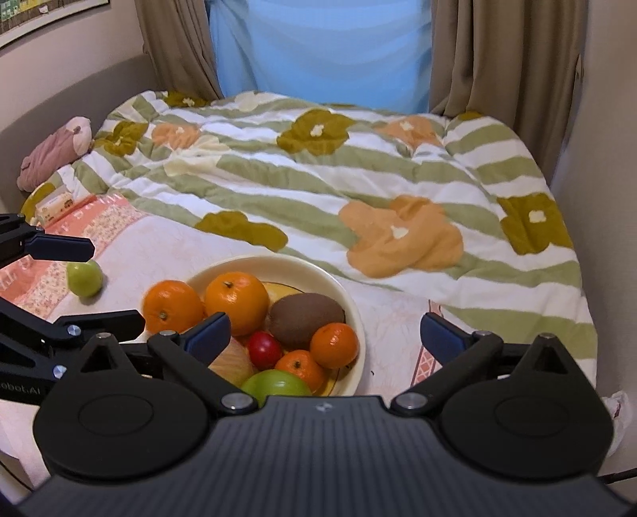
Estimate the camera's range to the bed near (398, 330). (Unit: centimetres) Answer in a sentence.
The bed near (398, 330) is at a depth of 26.8 cm.
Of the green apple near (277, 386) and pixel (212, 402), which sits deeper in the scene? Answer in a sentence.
When the green apple near (277, 386) and pixel (212, 402) are compared by camera distance, the farther is the green apple near (277, 386).
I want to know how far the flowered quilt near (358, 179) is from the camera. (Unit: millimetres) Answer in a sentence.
The flowered quilt near (358, 179) appears at a camera distance of 730 mm.
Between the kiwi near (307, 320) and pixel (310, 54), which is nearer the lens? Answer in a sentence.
Out of pixel (310, 54) and the kiwi near (307, 320), closest to the camera is the kiwi near (307, 320).
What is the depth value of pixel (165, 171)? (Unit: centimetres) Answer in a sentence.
Pixel (165, 171) lies at roughly 88.0 cm from the camera.
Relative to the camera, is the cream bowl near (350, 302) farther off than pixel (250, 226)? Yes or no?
No
